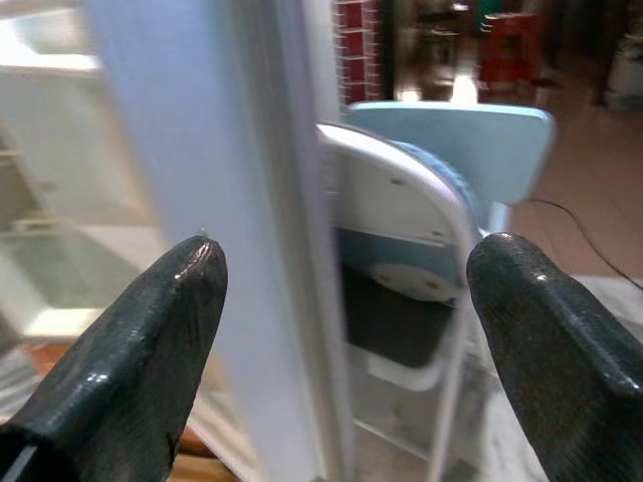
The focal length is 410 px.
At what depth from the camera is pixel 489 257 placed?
3.57 inches

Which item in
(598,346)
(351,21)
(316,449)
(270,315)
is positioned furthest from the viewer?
(351,21)

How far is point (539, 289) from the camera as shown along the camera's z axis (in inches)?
2.89

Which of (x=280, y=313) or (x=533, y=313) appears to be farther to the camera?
(x=280, y=313)

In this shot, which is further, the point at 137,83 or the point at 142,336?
the point at 137,83

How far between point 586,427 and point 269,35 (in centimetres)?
24.2

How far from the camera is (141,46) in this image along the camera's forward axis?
23.6cm

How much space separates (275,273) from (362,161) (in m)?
0.12

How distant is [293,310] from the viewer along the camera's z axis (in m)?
0.35

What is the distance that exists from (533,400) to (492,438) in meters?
0.89

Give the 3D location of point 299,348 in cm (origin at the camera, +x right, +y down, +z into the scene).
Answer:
(-1.9, 10.3, 37.9)

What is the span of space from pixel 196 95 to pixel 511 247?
22.0cm

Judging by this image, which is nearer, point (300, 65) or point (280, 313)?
point (300, 65)

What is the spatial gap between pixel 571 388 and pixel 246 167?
0.790 ft

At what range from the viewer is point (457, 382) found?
55.6 centimetres

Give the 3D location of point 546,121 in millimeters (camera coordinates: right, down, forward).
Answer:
(371, -193, 665)

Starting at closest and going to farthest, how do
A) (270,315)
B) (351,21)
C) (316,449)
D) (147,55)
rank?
(147,55) < (270,315) < (316,449) < (351,21)

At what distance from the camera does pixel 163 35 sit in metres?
0.23

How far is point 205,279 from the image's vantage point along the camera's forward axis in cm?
8.4

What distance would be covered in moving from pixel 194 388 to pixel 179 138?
22.1cm

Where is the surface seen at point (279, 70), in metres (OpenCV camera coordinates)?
(-0.025, -0.104, 0.252)

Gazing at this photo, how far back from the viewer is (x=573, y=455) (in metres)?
0.07

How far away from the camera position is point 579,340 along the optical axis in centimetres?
6.3
